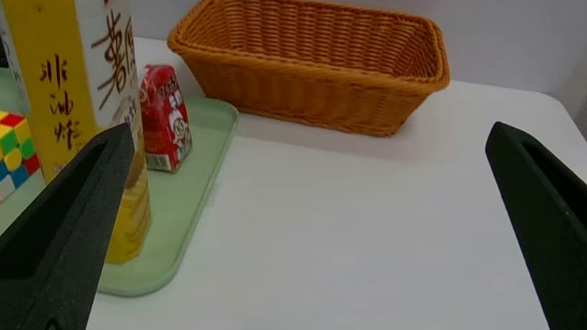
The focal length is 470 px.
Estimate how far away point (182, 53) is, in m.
0.468
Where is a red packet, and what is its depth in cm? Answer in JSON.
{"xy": [164, 114], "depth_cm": 40.4}
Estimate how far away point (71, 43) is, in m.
0.230
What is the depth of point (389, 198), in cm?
44.4
